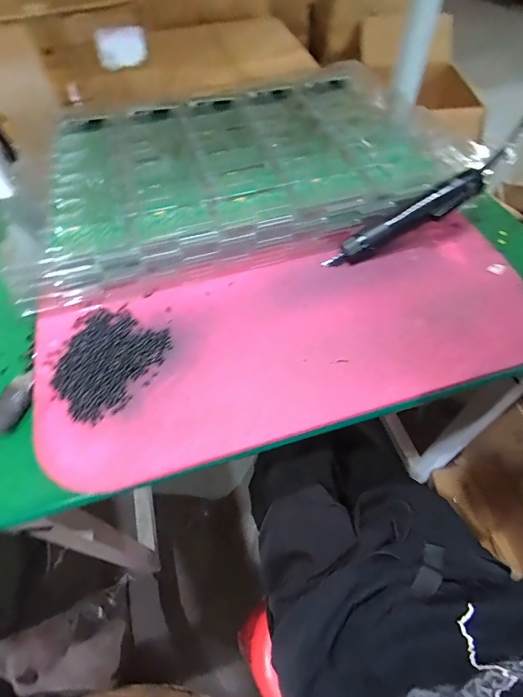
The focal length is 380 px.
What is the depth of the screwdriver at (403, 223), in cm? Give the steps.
Edge pixels: (325, 266), (486, 172)
Physical size across the line of sight ≈ 25.6 cm
Apparent size = √((486 − 325)² + (266 − 172)²) = 186 px
Depth = focal length × physical size / apparent size = 380 × 25.6 / 186 = 52.3 cm
